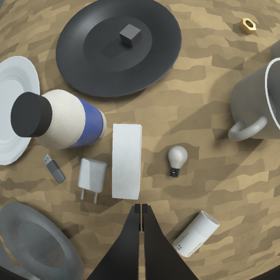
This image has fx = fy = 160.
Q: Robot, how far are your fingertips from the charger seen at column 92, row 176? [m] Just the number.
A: 0.080
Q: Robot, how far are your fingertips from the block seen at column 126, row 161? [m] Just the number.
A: 0.049
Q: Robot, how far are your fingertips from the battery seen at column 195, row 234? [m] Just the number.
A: 0.094
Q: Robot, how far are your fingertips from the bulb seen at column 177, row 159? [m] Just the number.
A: 0.067
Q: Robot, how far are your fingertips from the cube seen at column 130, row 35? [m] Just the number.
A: 0.197
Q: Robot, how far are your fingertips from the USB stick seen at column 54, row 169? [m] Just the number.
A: 0.136
